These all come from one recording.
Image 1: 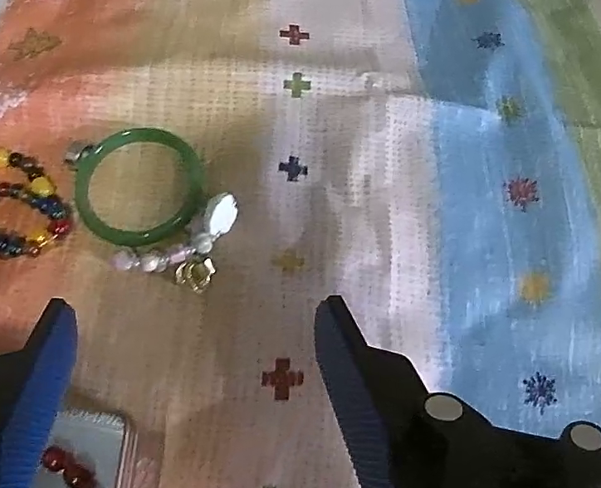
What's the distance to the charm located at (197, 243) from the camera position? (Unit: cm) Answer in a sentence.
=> From the viewpoint of this photo, the charm located at (197, 243) is 25.2 cm away.
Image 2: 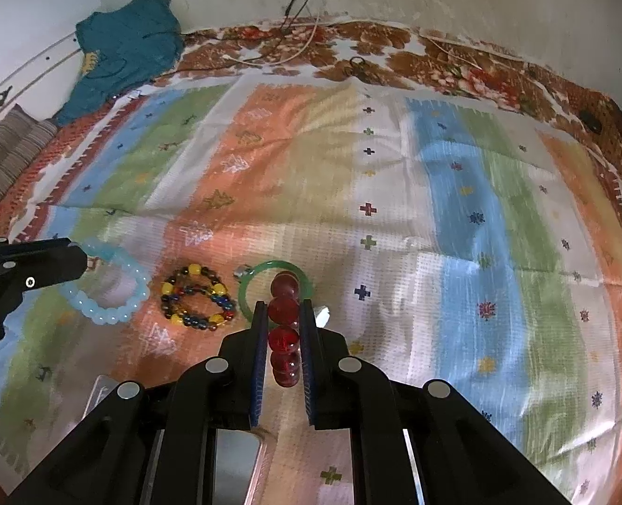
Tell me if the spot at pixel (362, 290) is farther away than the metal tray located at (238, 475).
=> Yep
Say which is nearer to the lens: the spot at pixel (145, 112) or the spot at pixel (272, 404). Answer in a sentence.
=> Depth-wise, of the spot at pixel (145, 112) and the spot at pixel (272, 404), the nearer is the spot at pixel (272, 404).
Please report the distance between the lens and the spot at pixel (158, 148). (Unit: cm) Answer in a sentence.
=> Measured from the camera, the spot at pixel (158, 148) is 42.4 cm away.
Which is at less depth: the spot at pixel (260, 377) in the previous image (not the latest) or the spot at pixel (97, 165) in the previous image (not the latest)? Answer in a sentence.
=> When the spot at pixel (260, 377) in the previous image (not the latest) and the spot at pixel (97, 165) in the previous image (not the latest) are compared by distance to the camera, the closer is the spot at pixel (260, 377) in the previous image (not the latest).
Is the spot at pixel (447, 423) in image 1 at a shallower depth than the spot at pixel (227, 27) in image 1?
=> Yep
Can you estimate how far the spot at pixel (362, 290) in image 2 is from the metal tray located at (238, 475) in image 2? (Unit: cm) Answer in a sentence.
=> Going straight from the metal tray located at (238, 475) in image 2 to the spot at pixel (362, 290) in image 2 covers 20.0 cm.
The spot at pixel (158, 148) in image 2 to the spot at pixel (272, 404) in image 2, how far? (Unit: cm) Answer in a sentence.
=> Taking depth into account, the spot at pixel (158, 148) in image 2 and the spot at pixel (272, 404) in image 2 are 43.8 cm apart.
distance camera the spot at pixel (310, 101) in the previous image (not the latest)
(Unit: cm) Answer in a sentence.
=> The spot at pixel (310, 101) in the previous image (not the latest) sits 29.7 cm from the camera.
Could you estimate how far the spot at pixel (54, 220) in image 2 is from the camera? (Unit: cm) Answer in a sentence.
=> From the lens, the spot at pixel (54, 220) in image 2 is about 33.9 cm away.
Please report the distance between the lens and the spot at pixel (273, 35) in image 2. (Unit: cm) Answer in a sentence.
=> The spot at pixel (273, 35) in image 2 has a depth from the camera of 67.5 cm.
